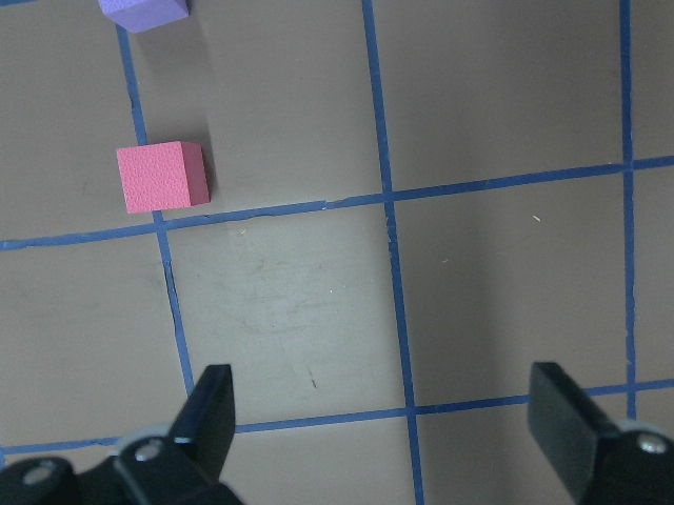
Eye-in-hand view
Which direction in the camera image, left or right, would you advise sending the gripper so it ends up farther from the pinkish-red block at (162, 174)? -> right
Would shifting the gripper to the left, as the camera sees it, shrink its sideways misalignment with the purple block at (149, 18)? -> yes
